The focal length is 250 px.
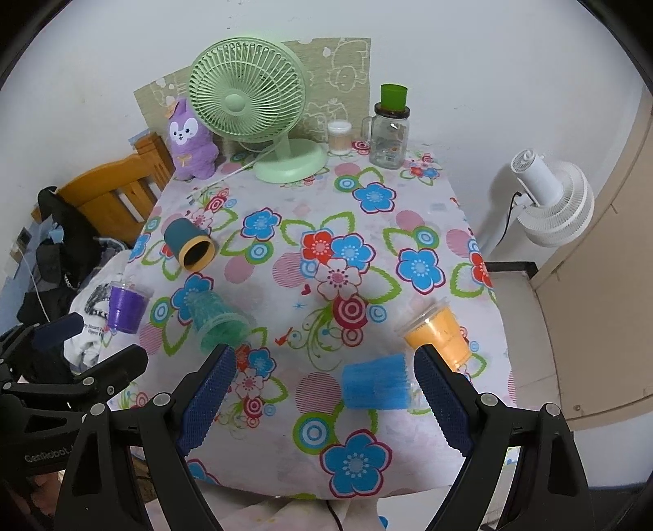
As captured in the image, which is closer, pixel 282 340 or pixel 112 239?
pixel 282 340

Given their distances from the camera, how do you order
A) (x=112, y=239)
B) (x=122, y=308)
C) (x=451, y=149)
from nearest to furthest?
(x=122, y=308) < (x=451, y=149) < (x=112, y=239)

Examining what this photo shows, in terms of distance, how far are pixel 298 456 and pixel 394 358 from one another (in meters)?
0.17

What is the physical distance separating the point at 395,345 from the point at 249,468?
0.840 feet

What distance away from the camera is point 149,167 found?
0.55m

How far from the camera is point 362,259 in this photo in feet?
1.28

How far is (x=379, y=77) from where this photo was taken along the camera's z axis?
433 mm

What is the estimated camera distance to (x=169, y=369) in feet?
1.04

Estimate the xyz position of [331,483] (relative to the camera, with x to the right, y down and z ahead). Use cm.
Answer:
(0.8, 24.8, 23.3)

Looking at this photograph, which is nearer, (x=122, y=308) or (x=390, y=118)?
(x=122, y=308)

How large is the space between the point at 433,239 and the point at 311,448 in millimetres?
373

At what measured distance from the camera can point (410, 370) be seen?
299mm

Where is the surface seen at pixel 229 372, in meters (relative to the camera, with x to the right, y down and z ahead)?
(-0.044, 0.043, 0.106)

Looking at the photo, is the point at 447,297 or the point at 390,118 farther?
the point at 390,118

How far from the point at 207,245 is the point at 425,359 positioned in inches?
16.43

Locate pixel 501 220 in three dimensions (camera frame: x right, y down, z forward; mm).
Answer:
(550, -183, 624)

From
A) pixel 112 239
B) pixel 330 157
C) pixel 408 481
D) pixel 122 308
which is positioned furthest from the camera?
pixel 112 239

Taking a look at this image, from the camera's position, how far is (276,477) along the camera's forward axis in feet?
0.78

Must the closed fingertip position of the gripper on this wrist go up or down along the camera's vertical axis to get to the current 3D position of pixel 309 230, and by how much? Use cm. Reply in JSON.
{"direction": "up", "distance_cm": 12.1}

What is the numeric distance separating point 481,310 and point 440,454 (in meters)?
0.22

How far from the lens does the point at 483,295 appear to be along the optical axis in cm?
34.3

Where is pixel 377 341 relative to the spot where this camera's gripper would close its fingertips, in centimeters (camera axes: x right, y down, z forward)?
(7.0, 4.6, 19.4)

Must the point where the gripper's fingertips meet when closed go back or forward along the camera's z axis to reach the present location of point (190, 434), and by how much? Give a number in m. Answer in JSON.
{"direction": "back", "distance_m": 0.065}

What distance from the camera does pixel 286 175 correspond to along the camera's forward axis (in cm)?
50.1

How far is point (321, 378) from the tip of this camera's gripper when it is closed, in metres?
0.20

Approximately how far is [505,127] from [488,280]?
52.4 centimetres

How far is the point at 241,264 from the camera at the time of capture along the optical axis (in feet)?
1.32
